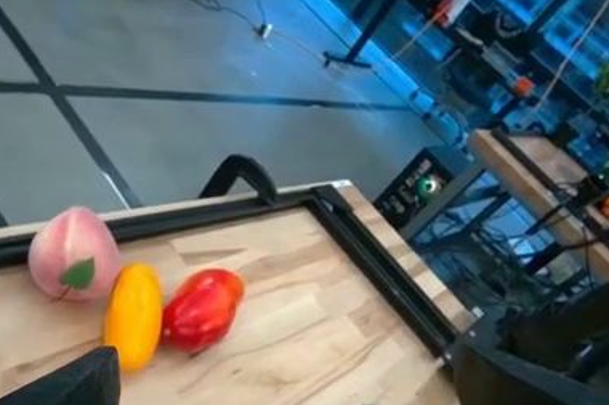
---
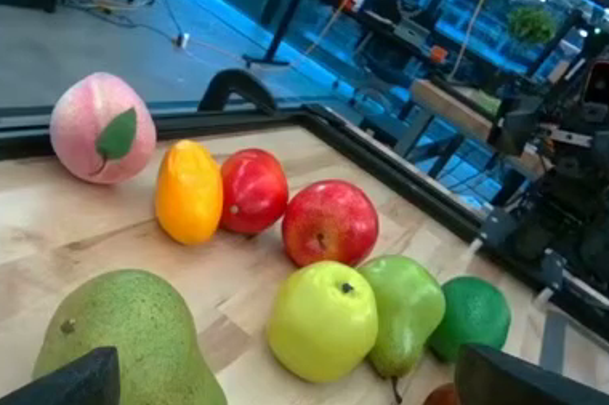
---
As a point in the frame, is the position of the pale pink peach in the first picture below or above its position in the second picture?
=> below
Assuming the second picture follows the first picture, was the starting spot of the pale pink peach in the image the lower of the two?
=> yes
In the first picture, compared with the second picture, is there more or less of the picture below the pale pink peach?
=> less
